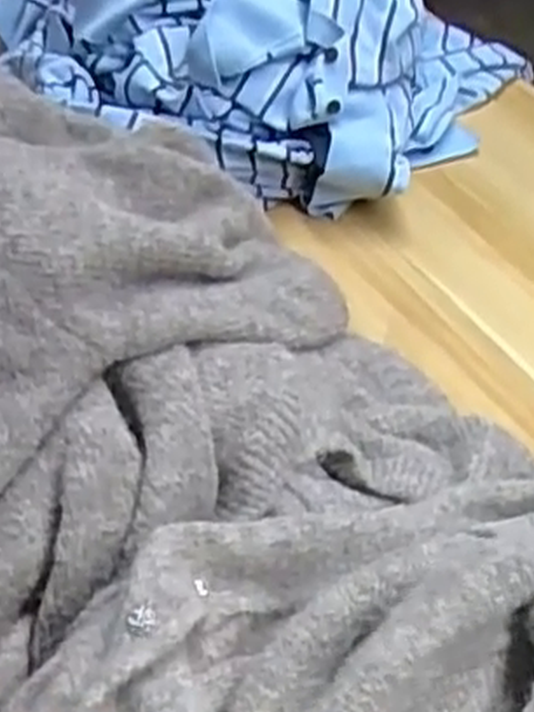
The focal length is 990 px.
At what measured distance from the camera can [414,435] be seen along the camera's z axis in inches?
29.04

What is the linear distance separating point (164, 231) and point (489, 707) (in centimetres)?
38.6

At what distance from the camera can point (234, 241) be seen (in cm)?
76.4

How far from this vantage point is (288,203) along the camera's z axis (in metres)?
1.006

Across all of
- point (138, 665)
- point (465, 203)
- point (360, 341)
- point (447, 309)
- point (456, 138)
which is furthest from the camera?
point (456, 138)

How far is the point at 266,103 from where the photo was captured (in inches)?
38.79

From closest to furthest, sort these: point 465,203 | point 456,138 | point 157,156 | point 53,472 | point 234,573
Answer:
1. point 234,573
2. point 53,472
3. point 157,156
4. point 465,203
5. point 456,138

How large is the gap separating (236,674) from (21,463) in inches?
8.12

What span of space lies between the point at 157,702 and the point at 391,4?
0.758 meters

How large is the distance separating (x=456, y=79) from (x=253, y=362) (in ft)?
2.021

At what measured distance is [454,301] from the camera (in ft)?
3.057

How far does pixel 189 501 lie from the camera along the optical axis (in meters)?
0.642

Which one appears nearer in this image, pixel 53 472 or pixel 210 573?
pixel 210 573

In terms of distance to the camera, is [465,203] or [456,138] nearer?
[465,203]

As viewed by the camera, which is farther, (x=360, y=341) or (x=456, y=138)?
(x=456, y=138)

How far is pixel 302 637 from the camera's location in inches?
20.21

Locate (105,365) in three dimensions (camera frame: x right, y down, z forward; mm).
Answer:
(-109, 7, 671)

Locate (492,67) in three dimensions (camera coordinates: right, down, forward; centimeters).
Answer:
(26.9, -34.4, 119.4)

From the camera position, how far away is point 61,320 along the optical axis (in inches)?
25.93

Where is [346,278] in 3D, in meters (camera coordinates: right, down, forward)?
(0.074, -0.072, 0.930)

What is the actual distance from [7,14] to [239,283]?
0.618 meters

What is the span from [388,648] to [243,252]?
381 mm

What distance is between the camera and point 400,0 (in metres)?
1.009
